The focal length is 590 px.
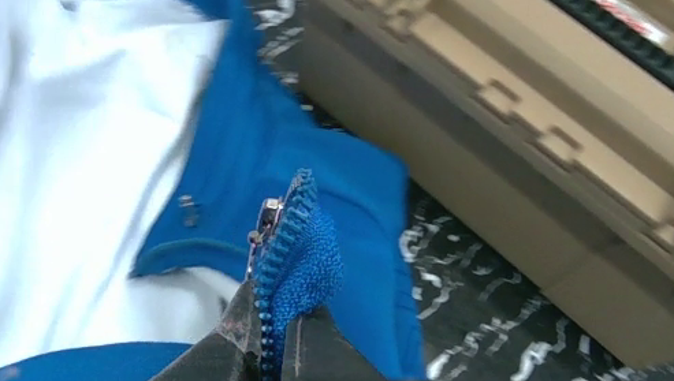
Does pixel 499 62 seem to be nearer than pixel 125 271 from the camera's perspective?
Yes

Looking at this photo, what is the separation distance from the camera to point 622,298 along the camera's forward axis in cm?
45.6

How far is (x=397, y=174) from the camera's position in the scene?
49.3cm

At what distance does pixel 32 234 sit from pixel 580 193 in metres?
0.38

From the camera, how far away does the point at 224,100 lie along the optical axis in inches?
19.41

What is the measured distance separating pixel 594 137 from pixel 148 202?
0.32m

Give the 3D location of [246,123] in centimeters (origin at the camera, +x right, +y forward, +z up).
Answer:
(-7.5, 49.4, 5.5)

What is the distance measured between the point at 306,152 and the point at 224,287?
0.452ft

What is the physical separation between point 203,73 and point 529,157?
0.28 metres

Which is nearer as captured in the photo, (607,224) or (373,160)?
(607,224)

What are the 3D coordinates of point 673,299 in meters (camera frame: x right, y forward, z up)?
(0.236, 0.419, -0.077)

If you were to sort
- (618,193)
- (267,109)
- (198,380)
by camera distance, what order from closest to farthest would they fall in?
(198,380) → (618,193) → (267,109)

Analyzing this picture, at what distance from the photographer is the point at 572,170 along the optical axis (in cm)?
38.5

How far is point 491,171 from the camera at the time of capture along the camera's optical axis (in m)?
0.47

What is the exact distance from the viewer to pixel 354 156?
0.50 m

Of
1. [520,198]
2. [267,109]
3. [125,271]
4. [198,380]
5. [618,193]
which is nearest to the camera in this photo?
[198,380]

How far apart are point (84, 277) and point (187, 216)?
0.287ft

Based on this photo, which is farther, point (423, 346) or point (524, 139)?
point (423, 346)

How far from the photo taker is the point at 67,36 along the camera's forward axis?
49.0cm

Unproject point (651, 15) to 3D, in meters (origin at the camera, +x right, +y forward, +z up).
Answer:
(0.221, 0.431, 0.123)

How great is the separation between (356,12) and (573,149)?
175 millimetres

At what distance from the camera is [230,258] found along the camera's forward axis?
16.88 inches

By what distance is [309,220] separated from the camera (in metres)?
0.12
